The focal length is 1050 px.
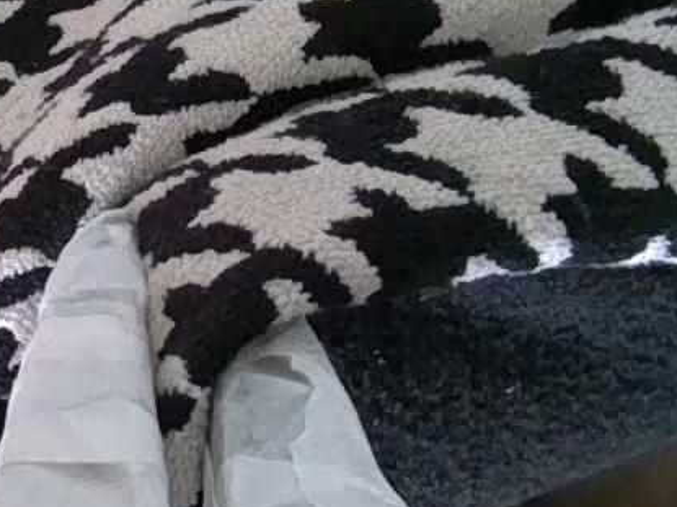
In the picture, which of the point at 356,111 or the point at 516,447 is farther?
the point at 516,447

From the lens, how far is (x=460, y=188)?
107 millimetres

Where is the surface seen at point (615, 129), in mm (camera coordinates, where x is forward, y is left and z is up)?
(115, -26, 12)

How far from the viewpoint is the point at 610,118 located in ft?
0.377

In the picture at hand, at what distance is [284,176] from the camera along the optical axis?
0.105 m

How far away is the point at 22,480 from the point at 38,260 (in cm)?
3.9

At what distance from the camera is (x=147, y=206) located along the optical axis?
4.37 inches

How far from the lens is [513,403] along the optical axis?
0.479 feet

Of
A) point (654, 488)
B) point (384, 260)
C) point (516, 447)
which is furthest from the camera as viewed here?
point (654, 488)

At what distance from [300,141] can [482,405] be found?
0.170 feet

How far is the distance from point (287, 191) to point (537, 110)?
0.088 feet

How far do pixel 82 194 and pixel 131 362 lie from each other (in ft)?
0.090

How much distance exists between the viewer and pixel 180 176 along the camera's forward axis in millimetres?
111

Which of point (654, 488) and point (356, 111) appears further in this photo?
point (654, 488)

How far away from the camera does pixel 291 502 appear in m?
0.087

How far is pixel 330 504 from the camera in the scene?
0.088 m

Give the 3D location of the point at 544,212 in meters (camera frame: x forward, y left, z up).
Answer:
(0.109, -0.019, 0.004)

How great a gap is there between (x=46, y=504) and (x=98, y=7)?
0.087 metres

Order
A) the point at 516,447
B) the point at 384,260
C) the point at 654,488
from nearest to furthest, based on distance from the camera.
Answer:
1. the point at 384,260
2. the point at 516,447
3. the point at 654,488

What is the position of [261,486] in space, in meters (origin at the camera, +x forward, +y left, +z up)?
(0.088, 0.006, -0.019)

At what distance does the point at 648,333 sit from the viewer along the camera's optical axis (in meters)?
0.148

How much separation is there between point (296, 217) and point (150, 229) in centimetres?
1.6
